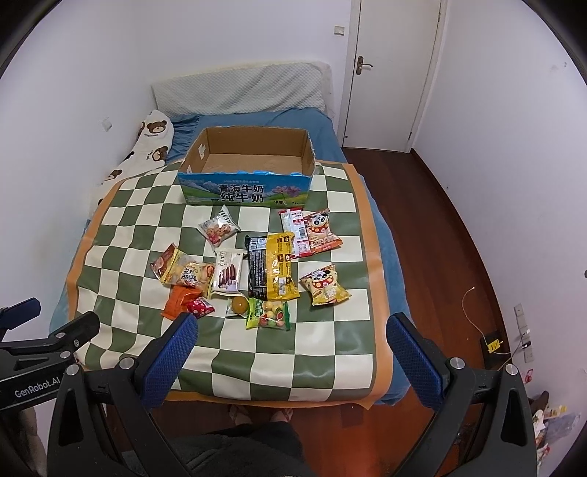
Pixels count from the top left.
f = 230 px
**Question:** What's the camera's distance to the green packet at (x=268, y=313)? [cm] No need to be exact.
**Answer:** 45

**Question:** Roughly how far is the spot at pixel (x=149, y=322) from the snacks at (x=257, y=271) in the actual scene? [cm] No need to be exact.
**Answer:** 30

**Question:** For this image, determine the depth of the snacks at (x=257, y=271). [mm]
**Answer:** 511

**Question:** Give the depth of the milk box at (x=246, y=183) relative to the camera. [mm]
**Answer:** 527

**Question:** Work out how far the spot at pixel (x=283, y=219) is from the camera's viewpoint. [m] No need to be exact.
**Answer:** 0.61

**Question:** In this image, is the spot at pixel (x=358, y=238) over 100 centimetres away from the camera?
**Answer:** no

